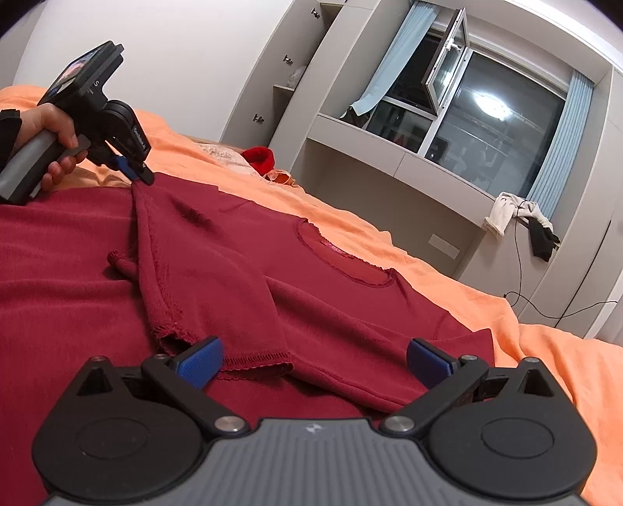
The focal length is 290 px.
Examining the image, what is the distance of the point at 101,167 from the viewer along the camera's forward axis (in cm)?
29.9

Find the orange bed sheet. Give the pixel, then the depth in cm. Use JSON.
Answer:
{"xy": [525, 330], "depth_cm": 48.3}

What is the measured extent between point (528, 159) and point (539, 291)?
1349 mm

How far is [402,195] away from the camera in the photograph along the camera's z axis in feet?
7.176

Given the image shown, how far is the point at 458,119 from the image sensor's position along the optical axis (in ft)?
6.913

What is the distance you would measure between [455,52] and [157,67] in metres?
2.170

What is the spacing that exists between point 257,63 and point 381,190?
1427mm

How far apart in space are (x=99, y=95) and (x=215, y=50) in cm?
185.9

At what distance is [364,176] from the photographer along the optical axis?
2.295m

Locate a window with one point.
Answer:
(486, 132)

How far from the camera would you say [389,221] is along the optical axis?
227.7 centimetres

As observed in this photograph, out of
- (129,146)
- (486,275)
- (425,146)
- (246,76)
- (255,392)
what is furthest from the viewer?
(425,146)

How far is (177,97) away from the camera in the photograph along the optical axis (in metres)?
1.473

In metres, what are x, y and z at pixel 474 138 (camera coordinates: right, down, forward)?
(1.397, -1.187, 2.091)

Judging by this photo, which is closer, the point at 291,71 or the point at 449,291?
the point at 449,291

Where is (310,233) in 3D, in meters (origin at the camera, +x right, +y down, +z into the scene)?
(-0.010, -0.061, 0.453)

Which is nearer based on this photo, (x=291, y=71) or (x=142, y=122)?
(x=142, y=122)

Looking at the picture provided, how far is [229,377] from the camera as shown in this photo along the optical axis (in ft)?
0.491

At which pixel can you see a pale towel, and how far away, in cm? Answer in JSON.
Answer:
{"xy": [226, 153], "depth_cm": 103.1}

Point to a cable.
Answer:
(520,272)

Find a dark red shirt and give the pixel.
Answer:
(273, 272)

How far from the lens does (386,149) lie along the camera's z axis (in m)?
1.697
